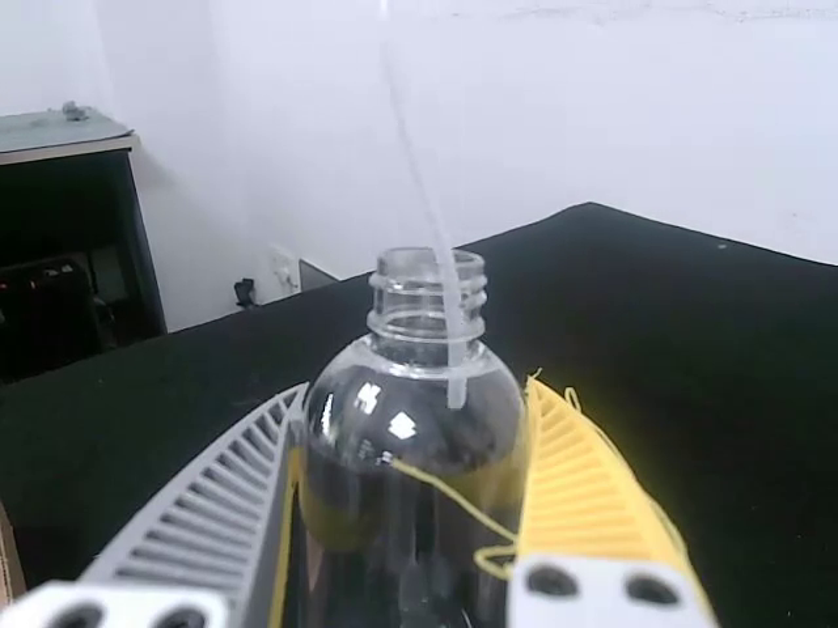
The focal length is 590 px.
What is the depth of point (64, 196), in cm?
135.9
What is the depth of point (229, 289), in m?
1.653
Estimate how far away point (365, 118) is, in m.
1.029
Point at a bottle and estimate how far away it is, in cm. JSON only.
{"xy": [390, 543], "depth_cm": 11.1}
